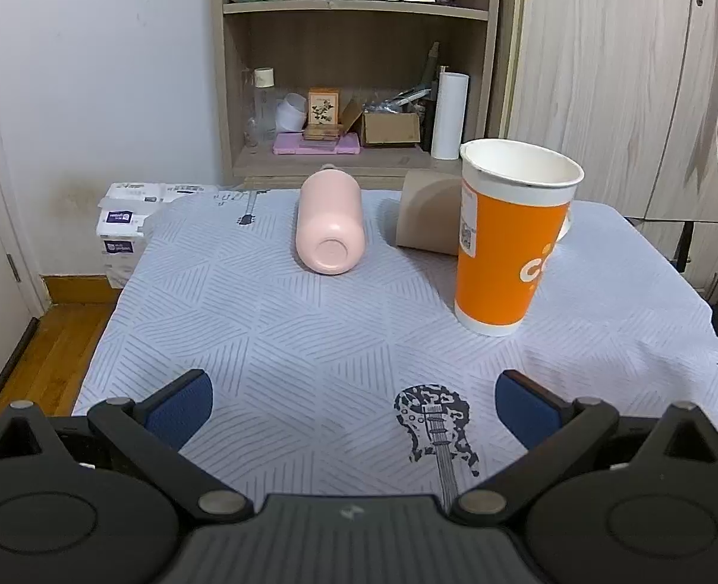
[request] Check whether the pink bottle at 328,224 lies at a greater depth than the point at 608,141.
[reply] no
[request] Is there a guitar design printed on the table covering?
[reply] Yes, there is
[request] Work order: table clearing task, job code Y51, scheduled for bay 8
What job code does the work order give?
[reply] Y51
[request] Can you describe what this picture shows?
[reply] A two-fingered gripper faces a cloth-covered table holding a pink bottle lying down, a brownish cylindrical item on its side and an upright orange and white cup, with shelves and cabinets behind.
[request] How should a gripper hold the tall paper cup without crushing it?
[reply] Gently, around its sides
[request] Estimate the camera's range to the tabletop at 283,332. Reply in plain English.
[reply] Looks like 32.4 cm.
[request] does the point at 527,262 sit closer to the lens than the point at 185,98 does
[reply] yes
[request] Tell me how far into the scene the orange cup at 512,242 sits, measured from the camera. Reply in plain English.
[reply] Approximately 27.8 cm.
